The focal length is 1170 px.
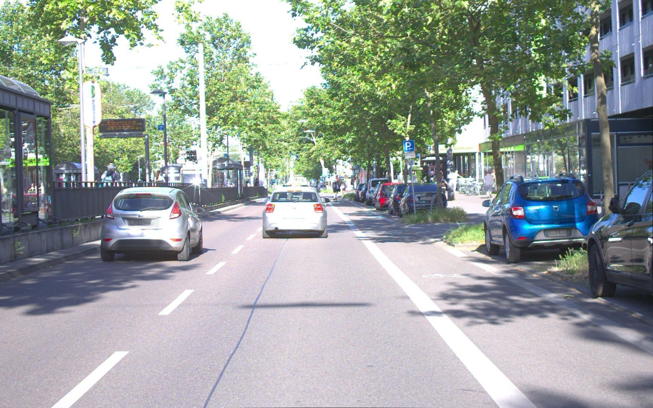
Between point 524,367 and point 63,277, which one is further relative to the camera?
point 63,277

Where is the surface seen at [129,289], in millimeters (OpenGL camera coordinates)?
(-2741, -1246, -16397)

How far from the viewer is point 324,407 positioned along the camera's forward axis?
793cm

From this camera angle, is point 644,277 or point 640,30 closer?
point 644,277

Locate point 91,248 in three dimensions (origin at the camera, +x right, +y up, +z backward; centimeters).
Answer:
(-488, -101, -2445)

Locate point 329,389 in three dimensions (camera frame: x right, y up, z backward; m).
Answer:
(0.04, -1.40, -8.63)

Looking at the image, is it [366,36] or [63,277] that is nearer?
[63,277]

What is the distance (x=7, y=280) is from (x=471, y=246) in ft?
39.7

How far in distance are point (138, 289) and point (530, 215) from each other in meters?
8.00

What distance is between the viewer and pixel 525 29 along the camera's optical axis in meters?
24.2

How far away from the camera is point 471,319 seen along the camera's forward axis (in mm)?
12898

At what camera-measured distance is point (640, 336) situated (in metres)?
11.4

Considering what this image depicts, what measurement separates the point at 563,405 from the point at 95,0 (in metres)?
26.2

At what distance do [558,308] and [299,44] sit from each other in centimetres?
1487

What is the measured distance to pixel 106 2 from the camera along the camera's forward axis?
36.5m

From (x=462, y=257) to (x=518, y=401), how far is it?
15440 mm

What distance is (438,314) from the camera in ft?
43.6

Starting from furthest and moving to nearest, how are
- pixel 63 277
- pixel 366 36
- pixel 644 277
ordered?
pixel 366 36, pixel 63 277, pixel 644 277

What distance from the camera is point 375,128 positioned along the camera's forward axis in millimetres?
63633

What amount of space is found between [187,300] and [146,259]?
26.9ft

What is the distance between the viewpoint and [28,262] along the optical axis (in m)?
20.0

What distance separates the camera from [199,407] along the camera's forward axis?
26.0ft

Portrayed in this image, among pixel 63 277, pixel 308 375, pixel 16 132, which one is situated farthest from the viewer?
pixel 16 132
